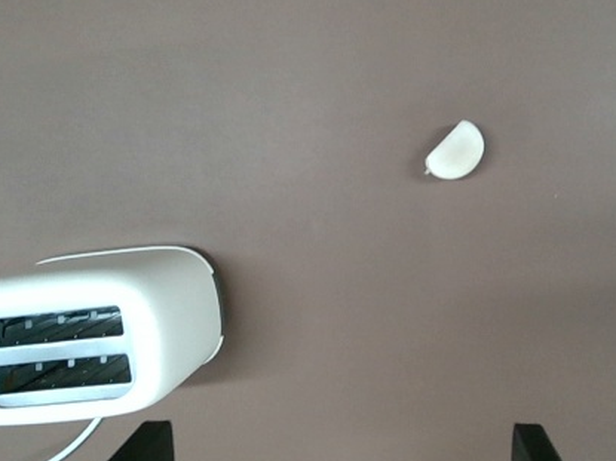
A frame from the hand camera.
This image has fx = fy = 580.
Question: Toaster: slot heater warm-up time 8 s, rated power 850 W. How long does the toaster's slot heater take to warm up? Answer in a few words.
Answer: 8 s

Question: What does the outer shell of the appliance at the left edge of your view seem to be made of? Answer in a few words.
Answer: Smooth, glossy plastic

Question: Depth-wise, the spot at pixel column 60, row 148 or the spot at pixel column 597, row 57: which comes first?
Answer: spot at pixel column 597, row 57

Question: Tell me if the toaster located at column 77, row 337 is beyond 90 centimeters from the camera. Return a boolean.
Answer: false

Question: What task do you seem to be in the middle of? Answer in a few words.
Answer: Perhaps picking up the small white piece

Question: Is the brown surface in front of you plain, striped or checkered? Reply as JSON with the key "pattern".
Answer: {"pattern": "plain"}

